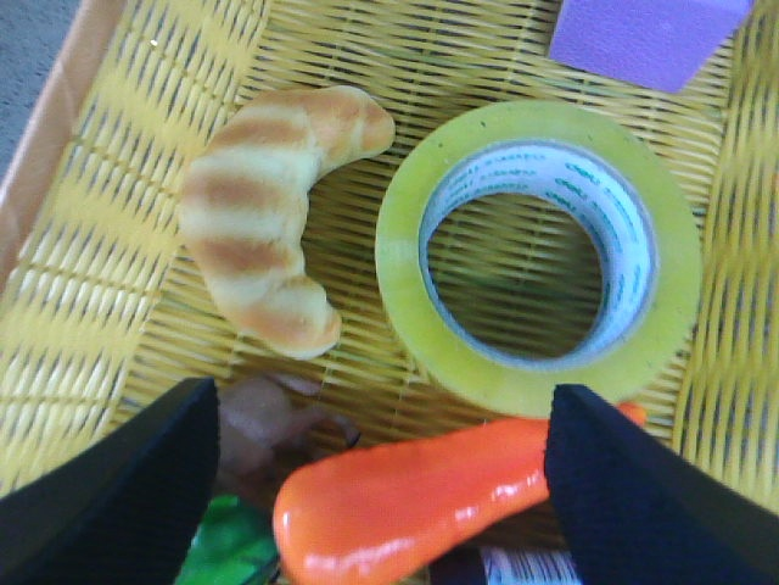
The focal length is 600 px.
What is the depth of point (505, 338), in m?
0.249
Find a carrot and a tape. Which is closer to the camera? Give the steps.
Carrot: pixel (363, 517), depth ≈ 19.0 cm
Tape: pixel (558, 152), depth ≈ 22.0 cm
Depths: 19.0 < 22.0
Closer: carrot
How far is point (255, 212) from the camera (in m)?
0.220
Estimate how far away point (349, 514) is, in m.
0.189
